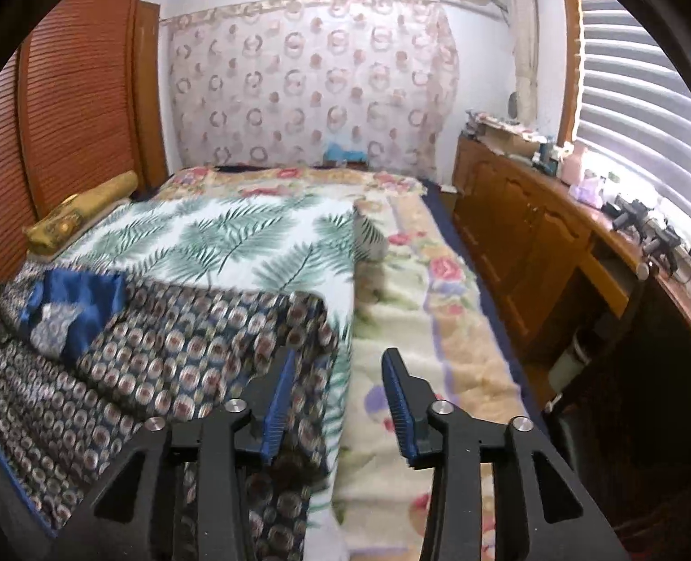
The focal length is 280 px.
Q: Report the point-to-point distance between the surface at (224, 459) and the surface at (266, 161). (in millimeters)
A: Roughly 2233 millimeters.
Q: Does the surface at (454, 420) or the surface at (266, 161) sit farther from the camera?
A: The surface at (266, 161).
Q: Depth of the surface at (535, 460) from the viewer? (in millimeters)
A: Roughly 50 millimeters.
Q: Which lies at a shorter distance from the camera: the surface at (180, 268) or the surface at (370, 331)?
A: The surface at (180, 268).
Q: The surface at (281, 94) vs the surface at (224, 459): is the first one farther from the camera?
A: Yes.
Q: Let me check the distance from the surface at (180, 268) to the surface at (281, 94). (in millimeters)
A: Roughly 1944 millimeters.
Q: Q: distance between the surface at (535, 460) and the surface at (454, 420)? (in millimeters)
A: Roughly 29 millimeters.
